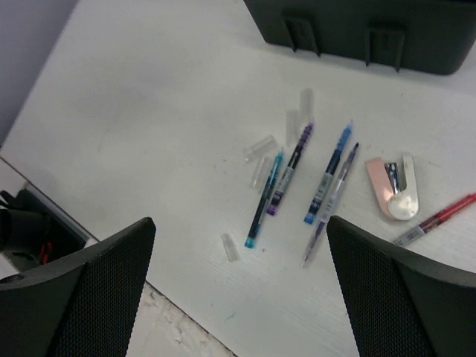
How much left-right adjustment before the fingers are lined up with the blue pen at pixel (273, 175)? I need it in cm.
3.5 cm right
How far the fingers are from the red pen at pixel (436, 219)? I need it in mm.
Approx. 212 mm
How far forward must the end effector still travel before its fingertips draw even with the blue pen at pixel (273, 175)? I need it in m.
Approx. 0.141 m
